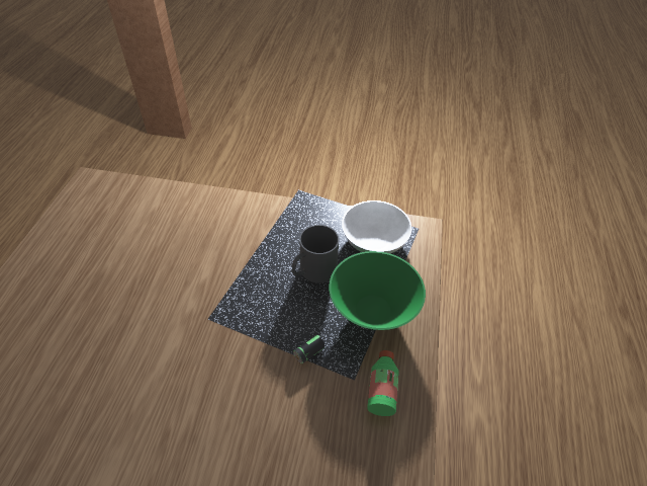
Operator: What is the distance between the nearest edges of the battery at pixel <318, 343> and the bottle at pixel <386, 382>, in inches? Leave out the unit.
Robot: 4.3
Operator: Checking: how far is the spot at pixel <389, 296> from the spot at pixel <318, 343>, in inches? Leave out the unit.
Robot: 8.3
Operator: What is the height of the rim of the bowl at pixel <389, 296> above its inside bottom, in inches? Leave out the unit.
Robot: 3.3
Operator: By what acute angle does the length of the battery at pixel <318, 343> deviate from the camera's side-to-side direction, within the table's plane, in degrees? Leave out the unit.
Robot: 39
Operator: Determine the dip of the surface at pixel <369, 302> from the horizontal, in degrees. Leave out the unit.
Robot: 0
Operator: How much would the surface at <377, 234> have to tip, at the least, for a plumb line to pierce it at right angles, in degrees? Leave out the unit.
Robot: 1
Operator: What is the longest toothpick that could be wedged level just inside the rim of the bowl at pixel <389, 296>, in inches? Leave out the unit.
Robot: 7.8
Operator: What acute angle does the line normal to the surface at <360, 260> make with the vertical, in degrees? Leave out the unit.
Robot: 55
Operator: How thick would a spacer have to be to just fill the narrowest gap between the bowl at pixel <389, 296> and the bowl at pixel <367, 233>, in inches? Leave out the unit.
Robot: 1.6
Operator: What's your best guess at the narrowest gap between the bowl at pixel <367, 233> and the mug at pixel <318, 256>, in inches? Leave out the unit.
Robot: 1.6
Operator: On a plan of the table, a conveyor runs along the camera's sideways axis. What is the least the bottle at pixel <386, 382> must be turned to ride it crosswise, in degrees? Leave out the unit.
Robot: 8
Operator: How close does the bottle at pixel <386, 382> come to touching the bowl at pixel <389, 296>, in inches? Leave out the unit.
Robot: 1.7
